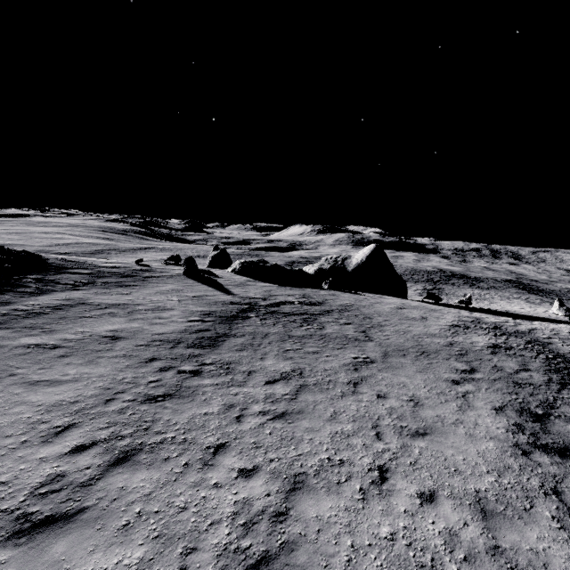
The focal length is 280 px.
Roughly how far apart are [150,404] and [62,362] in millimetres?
4750

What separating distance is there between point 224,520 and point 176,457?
2074mm

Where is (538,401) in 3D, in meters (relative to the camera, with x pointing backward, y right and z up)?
(-11.03, 9.81, -4.50)

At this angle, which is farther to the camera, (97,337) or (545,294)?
(545,294)

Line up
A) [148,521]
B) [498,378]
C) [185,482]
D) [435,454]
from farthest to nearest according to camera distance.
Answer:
1. [498,378]
2. [435,454]
3. [185,482]
4. [148,521]

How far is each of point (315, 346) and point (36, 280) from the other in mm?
19769

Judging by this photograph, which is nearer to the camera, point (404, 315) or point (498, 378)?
point (498, 378)

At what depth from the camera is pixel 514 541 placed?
5.59 metres

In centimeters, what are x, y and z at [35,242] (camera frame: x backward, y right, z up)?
(-7619, -6678, 1131)

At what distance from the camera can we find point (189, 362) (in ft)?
38.5

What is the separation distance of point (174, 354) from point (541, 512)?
12.2 metres

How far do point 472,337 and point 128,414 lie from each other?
18951 millimetres

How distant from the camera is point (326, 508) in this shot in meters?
5.96

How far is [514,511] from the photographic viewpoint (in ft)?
20.5

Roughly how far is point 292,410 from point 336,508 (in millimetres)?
3384

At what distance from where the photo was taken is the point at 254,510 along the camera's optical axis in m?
5.78

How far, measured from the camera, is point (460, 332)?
61.6ft

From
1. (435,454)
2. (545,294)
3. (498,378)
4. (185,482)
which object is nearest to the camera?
(185,482)

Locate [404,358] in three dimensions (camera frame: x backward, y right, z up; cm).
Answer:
(-1398, 587, -360)

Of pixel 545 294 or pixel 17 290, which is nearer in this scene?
pixel 17 290

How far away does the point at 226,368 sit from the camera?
1152 cm

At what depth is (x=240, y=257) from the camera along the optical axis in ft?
261

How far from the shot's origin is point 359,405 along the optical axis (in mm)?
9734
